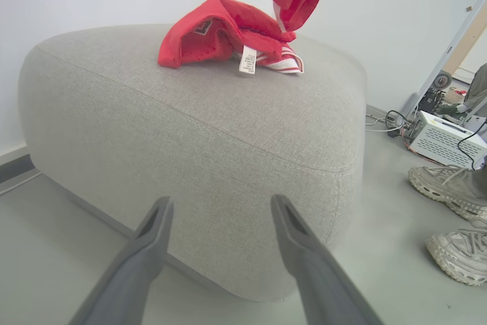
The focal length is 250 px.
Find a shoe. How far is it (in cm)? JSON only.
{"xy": [445, 184], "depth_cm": 89.6}
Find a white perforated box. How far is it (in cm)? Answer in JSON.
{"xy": [437, 134], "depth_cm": 114.2}
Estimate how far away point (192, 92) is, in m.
0.309
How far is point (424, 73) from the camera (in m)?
1.253
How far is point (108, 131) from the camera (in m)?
0.328
